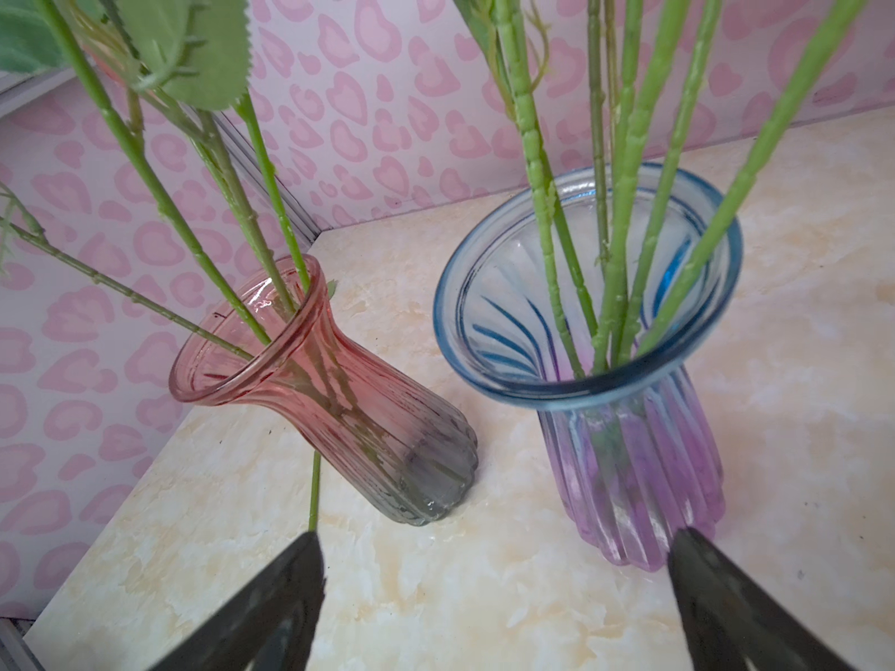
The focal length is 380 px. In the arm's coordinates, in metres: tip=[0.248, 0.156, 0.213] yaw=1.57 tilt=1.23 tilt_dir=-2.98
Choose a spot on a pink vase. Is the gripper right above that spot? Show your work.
Pink vase: pixel (392, 436)
Going straight down, the gripper lands at: (626, 635)
Error right in the image ≈ -0.122 m
Error up in the image ≈ 0.103 m
Image right, in the arm's axes = (cos(yaw), sin(yaw)) = (cos(1.57), sin(1.57)) = (0.001, 1.000)
Image up, in the arm's axes = (-sin(yaw), cos(yaw)) = (-1.000, 0.001)
Move = error right × image right + error up × image up = -0.122 × (0.001, 1.000) + 0.103 × (-1.000, 0.001) = (-0.103, -0.122) m
Goal = tip + move = (0.248, 0.156) + (-0.103, -0.122) = (0.145, 0.034) m
Distance to move = √((-0.103)² + (-0.122)²) = 0.160 m
Lined up (within 0.02 m)? 0.160 ≥ 0.02, so no
